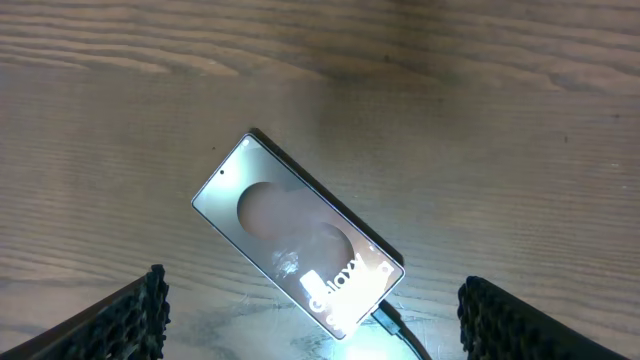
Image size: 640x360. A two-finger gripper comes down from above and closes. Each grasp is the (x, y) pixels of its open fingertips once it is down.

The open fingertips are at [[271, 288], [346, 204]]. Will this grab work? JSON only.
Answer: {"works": true}

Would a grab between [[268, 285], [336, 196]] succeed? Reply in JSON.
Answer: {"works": true}

